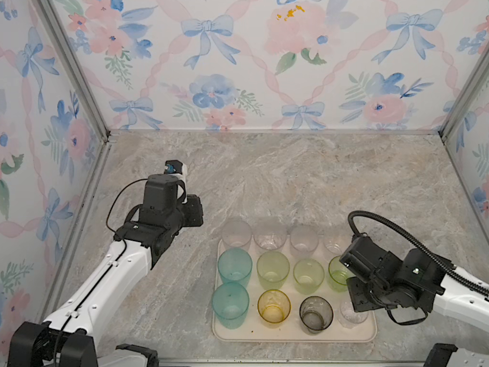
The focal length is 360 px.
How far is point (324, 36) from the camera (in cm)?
102.3
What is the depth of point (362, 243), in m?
0.62
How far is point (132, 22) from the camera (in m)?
0.97
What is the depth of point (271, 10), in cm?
96.2
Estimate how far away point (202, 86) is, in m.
1.15
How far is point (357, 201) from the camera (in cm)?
107.2
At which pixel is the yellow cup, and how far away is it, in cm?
(274, 307), 85.7 cm
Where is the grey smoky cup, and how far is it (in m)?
(316, 315), 0.845 m
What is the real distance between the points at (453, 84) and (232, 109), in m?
0.72
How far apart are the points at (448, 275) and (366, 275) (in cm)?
13.4
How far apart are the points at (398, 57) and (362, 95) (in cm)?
16.0
